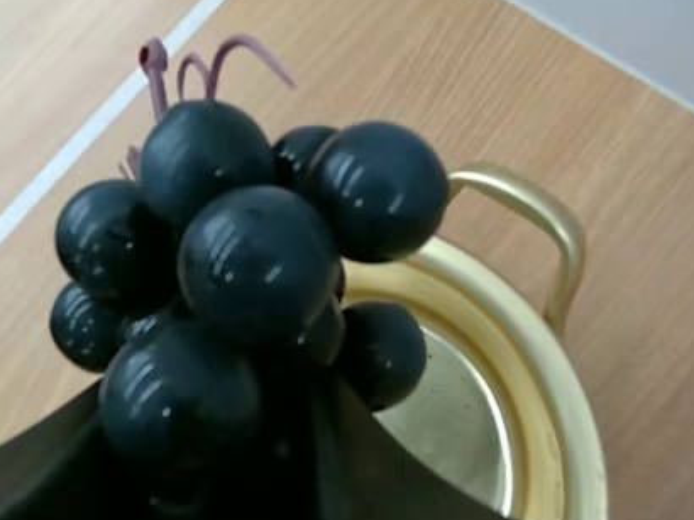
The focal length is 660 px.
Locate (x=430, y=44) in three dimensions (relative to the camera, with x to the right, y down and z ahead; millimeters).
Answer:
(40, -104, 314)

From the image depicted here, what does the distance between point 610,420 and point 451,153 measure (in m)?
0.13

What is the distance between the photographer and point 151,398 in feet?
0.29

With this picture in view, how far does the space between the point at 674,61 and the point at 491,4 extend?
88 millimetres

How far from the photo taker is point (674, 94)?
0.29 m

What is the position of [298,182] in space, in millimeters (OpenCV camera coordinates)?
(-9, -14, 114)

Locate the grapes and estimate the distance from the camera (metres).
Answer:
(246, 260), 0.090 metres

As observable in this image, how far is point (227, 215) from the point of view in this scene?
9.2 centimetres

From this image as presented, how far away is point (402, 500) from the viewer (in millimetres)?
70

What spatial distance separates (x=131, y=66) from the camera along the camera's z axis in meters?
0.34

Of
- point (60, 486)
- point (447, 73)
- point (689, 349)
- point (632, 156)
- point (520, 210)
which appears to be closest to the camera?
point (60, 486)

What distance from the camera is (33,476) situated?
7.5 centimetres

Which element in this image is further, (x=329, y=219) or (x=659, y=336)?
(x=659, y=336)

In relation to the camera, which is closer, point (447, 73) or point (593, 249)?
point (593, 249)

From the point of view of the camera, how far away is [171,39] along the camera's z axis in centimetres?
34.3

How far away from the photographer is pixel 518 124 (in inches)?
11.71

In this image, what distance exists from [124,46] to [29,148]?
3.00 inches

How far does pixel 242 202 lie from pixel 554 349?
135 millimetres
